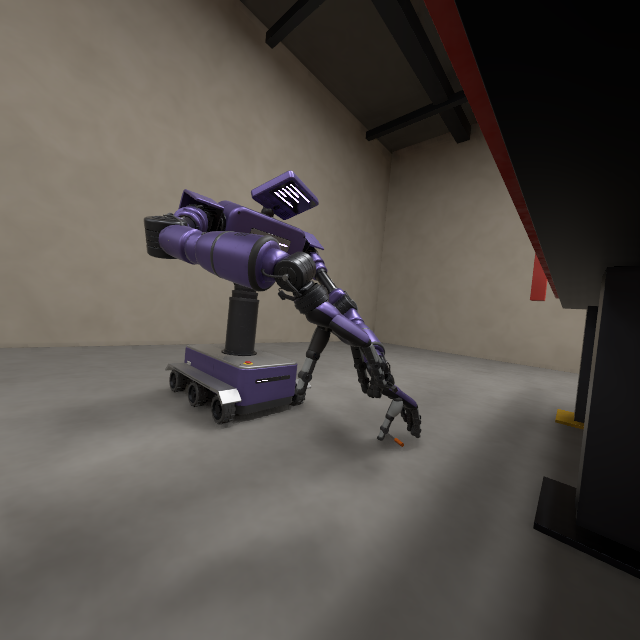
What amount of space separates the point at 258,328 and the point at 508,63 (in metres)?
4.28

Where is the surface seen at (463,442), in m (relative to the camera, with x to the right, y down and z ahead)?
(0.698, 0.596, 1.356)

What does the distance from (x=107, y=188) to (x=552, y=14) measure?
3.69 m

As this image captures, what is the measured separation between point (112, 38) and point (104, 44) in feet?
0.38

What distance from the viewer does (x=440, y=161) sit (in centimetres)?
588.6

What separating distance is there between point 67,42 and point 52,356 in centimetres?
283.0

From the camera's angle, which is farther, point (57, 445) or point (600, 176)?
point (57, 445)

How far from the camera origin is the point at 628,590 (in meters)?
0.63

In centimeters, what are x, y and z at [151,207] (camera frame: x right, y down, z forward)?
(-189.3, -126.4, 313.0)

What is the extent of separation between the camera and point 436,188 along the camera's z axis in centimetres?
591.8

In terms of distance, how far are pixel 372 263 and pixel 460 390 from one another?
14.879ft

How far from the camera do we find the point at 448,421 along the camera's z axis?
1631 millimetres

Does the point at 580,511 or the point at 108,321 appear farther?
the point at 108,321

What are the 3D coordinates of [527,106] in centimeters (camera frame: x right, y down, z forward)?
(19.2, -19.7, 25.7)

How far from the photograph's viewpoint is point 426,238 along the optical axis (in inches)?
236.79

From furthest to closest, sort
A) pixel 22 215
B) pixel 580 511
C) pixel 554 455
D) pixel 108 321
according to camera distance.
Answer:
pixel 108 321, pixel 22 215, pixel 554 455, pixel 580 511

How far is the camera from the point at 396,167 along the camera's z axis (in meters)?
6.57

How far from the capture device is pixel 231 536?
0.68m

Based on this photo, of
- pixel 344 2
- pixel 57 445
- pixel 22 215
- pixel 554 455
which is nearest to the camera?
pixel 57 445

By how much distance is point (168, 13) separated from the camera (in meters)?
3.09

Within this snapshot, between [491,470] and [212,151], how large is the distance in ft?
13.90

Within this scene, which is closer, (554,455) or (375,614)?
(375,614)

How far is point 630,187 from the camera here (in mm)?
376
